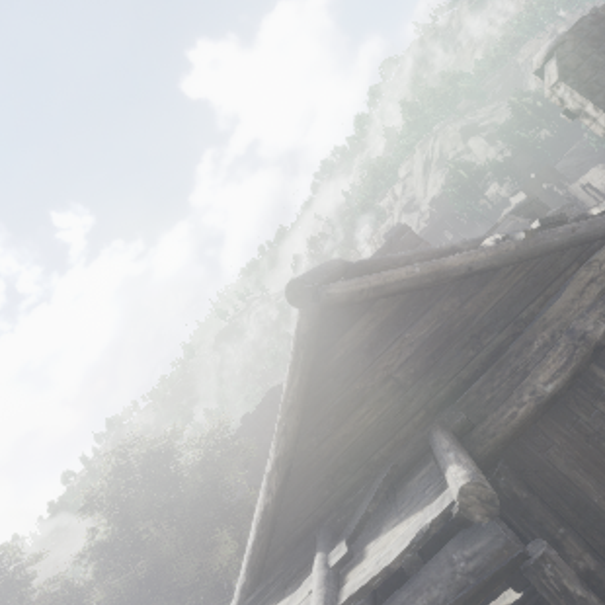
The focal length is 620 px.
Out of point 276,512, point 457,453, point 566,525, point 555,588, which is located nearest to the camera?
point 555,588

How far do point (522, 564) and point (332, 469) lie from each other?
3.20 meters

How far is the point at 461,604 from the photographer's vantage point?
7.48m

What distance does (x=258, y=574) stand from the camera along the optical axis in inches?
405

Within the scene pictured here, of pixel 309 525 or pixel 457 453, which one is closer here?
pixel 457 453

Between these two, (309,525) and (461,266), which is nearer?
(461,266)

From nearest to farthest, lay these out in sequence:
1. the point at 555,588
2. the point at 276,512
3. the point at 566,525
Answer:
the point at 555,588 → the point at 566,525 → the point at 276,512

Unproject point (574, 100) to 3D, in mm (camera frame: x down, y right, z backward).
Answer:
(-3941, 5105, -12355)

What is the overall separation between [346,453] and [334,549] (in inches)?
54.4

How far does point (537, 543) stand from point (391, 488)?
2.43m

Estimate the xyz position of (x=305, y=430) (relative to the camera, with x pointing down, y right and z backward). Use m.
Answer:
(1.87, -0.04, -10.10)

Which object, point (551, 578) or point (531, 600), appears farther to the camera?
point (531, 600)

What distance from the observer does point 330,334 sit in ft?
32.6

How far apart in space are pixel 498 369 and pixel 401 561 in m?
3.13

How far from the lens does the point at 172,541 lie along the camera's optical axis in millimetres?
25261

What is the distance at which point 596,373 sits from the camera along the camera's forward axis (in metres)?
9.31

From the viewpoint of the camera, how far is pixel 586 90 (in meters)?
12.1

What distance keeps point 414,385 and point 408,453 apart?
0.96 metres

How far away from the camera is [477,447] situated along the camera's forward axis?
9573 mm

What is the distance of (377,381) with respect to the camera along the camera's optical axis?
391 inches

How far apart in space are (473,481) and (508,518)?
224cm

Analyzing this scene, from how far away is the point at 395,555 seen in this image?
25.9ft

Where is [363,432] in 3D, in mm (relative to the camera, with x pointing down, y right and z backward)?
(1842, 827, -10002)
